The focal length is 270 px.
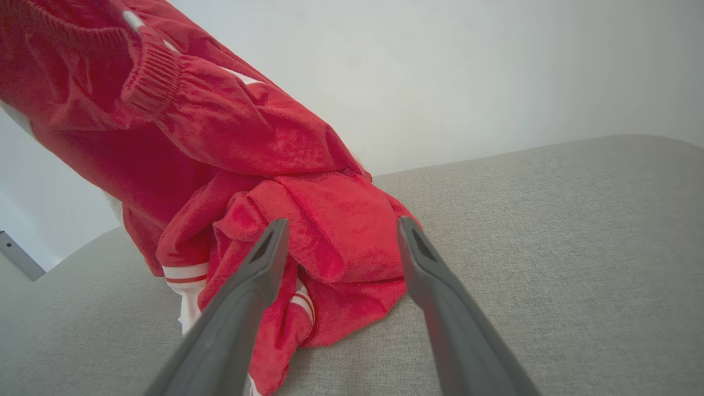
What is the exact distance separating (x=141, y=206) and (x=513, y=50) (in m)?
0.562

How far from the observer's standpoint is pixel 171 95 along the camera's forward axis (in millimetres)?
148

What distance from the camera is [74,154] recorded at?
0.163m

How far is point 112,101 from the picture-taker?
0.499 ft

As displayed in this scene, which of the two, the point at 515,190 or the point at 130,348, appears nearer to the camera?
the point at 130,348

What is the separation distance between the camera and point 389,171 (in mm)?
582

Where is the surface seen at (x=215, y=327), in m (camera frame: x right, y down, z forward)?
(-0.034, 0.026, 0.064)

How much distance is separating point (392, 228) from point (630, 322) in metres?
0.155

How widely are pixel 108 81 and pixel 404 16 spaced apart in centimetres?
44.8

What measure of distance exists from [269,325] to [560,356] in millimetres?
174

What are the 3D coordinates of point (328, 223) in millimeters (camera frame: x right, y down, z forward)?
(-19, 3, 181)

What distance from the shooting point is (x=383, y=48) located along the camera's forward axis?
46.8 cm

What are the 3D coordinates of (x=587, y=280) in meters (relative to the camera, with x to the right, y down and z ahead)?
(0.160, 0.042, 0.181)

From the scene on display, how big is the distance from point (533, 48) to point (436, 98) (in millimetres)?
170

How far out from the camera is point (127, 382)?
205 millimetres

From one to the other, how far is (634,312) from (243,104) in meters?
0.276

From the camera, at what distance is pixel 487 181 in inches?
12.64

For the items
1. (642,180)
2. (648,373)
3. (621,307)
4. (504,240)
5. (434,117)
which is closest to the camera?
(648,373)

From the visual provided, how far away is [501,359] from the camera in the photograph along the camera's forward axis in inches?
2.22

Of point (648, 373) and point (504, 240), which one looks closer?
point (648, 373)

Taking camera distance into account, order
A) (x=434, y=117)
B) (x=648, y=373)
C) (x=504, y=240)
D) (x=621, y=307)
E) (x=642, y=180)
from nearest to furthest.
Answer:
(x=648, y=373)
(x=621, y=307)
(x=504, y=240)
(x=642, y=180)
(x=434, y=117)

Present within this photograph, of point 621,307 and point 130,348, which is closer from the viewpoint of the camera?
point 621,307

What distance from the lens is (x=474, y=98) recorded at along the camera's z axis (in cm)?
48.9
